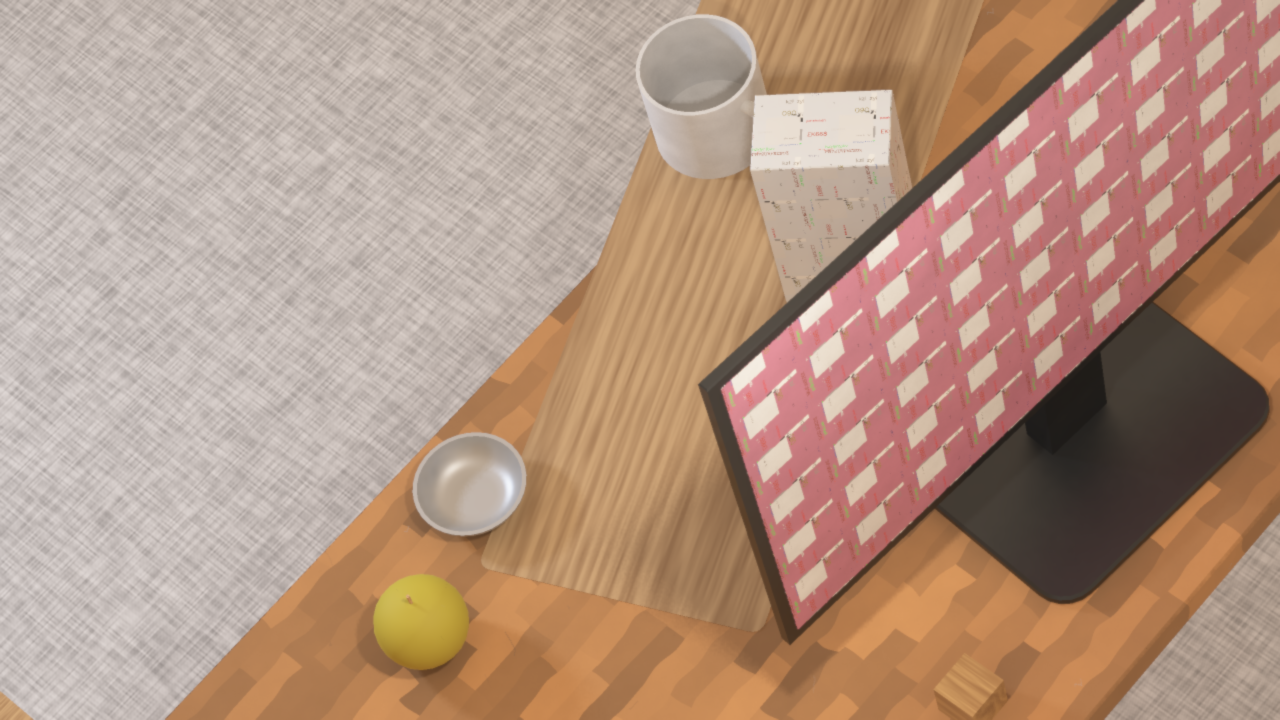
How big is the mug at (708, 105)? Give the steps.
Actual size ≈ 12.1 cm
Endpoints: (681, 18), (730, 174)
Size in the image = √((730 - 681)² + (174 - 18)²) = 164 px
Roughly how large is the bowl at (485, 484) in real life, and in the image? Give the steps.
Actual size ≈ 8.1 cm
Endpoints: (413, 484), (525, 484)
Size in the image = 525 - 413 = 112 px
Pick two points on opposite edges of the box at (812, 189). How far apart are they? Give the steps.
Actual size ≈ 10.9 cm
Endpoints: (759, 201), (908, 170)
Size in the image = √((908 - 759)² + (201 - 170)²) = 152 px
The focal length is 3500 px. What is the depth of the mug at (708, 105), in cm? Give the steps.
Depth = focal length · actual size / size in the image = 3500 · 12.1 / 164 = 258.2 cm
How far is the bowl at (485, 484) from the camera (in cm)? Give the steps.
Depth = focal length · actual size / size in the image = 3500 · 8.1 / 112 = 253.1 cm
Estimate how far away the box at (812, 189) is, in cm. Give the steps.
Depth = focal length · actual size / size in the image = 3500 · 10.9 / 152 = 251.0 cm
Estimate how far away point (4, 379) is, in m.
3.381
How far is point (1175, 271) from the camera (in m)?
2.372
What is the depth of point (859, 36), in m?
2.657
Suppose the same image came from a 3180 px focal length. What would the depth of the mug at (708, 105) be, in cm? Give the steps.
Depth = focal length · actual size / size in the image = 3180 · 12.1 / 164 = 234.6 cm
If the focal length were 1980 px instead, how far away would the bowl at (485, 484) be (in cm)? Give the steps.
Depth = focal length · actual size / size in the image = 1980 · 8.1 / 112 = 143.2 cm
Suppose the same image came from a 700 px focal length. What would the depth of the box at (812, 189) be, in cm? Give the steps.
Depth = focal length · actual size / size in the image = 700 · 10.9 / 152 = 50.2 cm
